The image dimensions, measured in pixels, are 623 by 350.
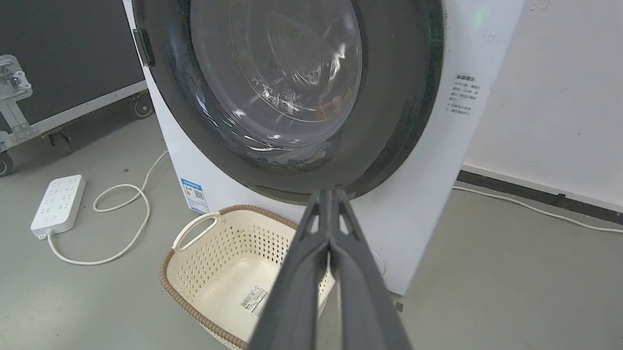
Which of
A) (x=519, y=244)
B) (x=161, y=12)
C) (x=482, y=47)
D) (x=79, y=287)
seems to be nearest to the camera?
(x=482, y=47)

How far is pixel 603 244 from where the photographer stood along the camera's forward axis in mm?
722

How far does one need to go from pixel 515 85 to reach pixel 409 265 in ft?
1.96

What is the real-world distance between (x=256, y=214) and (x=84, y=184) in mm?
687

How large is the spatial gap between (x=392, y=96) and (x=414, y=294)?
488 millimetres

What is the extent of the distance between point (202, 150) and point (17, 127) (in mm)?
760

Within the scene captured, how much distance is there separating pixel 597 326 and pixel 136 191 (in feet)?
4.14

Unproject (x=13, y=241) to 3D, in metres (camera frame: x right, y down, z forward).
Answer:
(-0.797, 0.178, 0.728)

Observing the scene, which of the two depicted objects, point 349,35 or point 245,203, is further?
point 245,203

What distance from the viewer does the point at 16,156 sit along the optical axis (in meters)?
1.06

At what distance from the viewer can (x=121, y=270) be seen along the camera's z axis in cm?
66.2

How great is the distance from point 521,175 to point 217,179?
2.955 ft

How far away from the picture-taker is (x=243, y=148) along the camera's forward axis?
0.51m

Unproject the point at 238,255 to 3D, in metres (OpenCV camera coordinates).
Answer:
(-0.175, 0.193, 0.674)

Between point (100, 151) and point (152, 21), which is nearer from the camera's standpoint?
point (152, 21)

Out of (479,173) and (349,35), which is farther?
(479,173)

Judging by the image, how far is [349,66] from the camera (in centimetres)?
39.4

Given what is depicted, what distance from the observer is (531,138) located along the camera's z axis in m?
0.78

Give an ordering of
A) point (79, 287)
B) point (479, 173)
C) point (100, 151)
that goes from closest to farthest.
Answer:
point (79, 287)
point (479, 173)
point (100, 151)

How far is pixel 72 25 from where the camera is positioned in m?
0.92

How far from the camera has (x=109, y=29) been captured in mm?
1036

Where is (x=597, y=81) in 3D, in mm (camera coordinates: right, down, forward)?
(713, -235, 644)

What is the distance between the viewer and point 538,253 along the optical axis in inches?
27.72
